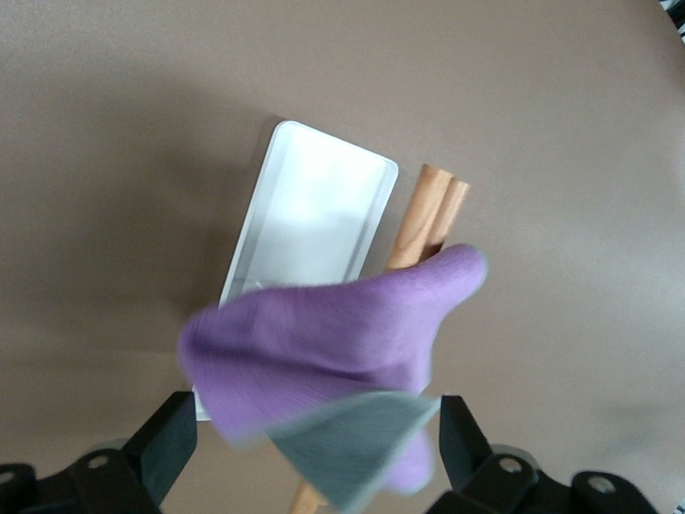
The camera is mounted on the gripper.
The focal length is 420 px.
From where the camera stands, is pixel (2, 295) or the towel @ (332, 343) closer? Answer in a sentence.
The towel @ (332, 343) is nearer.
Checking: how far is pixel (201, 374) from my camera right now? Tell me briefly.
197 mm or so.
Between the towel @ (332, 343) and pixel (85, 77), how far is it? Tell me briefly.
Around 194 mm.
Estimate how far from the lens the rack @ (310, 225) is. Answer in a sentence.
Its depth is about 319 mm.
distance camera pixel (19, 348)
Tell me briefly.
Looks like 255 mm.
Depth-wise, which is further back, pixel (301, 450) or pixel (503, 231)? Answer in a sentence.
My answer is pixel (503, 231).
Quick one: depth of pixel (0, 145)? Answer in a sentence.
It's about 215 mm away.
